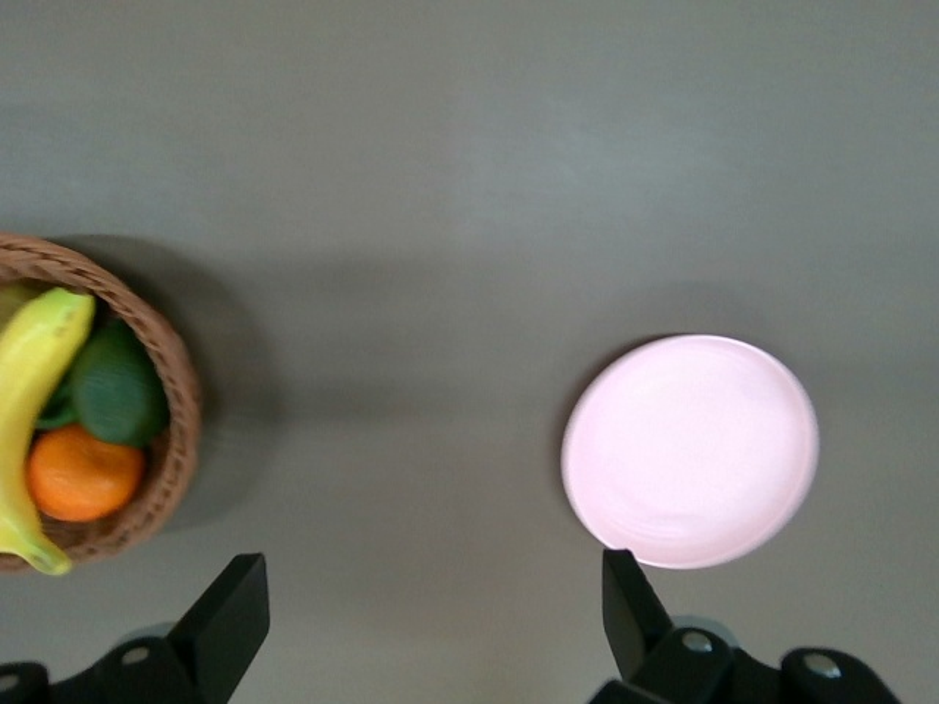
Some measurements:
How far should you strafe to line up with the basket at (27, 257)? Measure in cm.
left by 27.7 centimeters

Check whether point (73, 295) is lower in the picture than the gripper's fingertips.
no

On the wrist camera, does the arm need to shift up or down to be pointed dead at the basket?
up

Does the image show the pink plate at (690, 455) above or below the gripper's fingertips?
above

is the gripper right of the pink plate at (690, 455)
no

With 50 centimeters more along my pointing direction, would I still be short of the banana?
no

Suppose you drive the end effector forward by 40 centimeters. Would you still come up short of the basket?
no

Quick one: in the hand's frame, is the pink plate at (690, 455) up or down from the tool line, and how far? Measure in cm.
down by 5.7 centimeters

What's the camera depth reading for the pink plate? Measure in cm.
approx. 46.2 centimeters

